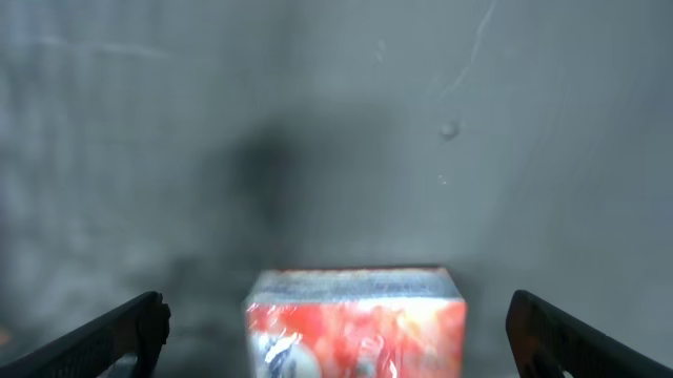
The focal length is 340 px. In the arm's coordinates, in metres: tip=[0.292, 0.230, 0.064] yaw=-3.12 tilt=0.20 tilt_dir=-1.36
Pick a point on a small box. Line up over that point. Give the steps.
Small box: at (353, 323)
Spot straight below the gripper: (338, 248)
Offset right in the image: about 0.006 m
Offset up in the image: about -0.016 m
Image right, in the arm's axes = (cos(yaw), sin(yaw)) = (cos(-3.12), sin(-3.12)) = (-1.000, -0.022)
Image up, in the arm's axes = (-sin(yaw), cos(yaw)) = (0.022, -1.000)
Move = offset right * image right + offset up * image up = 0.006 * (-1.000, -0.022) + (-0.016) * (0.022, -1.000) = (-0.006, 0.016) m
New position = tip + move = (0.292, 0.230) + (-0.006, 0.016) = (0.286, 0.246) m
Length of the move = sqrt((-0.006)^2 + 0.016^2) = 0.017 m
Already lined up (within 0.02 m)? 0.017 < 0.02, so yes
